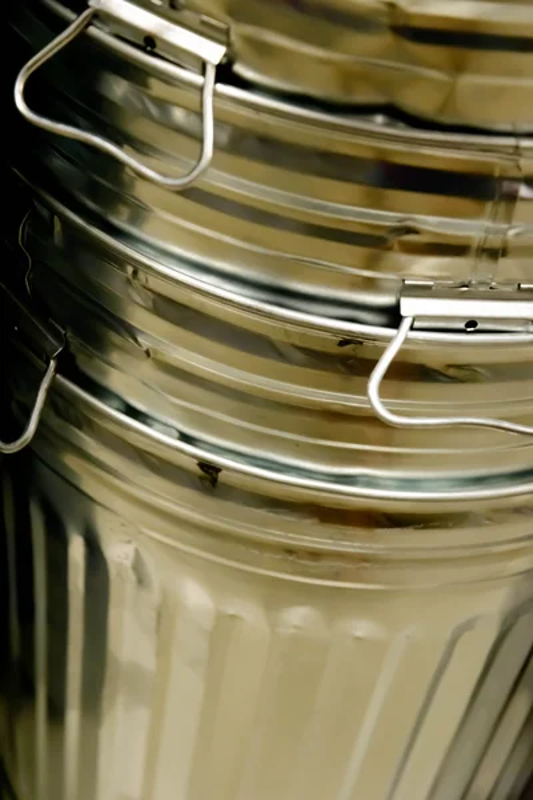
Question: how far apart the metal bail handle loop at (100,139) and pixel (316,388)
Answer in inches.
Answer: 7.6 inches

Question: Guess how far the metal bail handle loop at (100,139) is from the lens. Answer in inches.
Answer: 32.8 inches

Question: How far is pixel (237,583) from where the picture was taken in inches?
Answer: 38.9 inches

